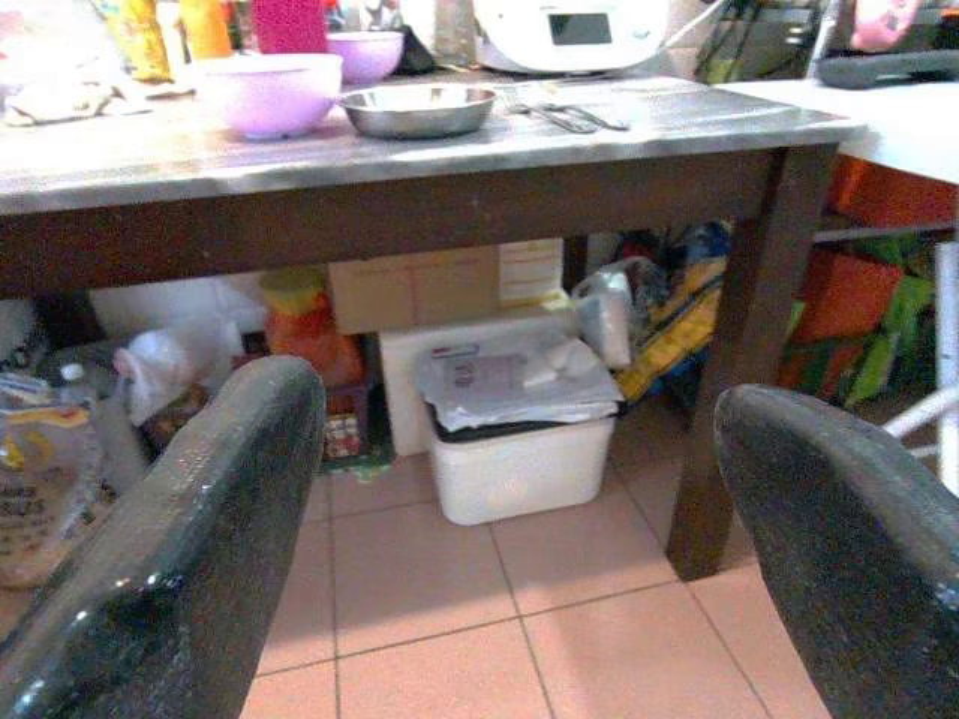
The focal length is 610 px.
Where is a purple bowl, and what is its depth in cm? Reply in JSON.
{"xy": [264, 113], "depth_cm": 53.9}
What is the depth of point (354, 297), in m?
1.03
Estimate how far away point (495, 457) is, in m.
1.00
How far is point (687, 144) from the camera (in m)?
0.55
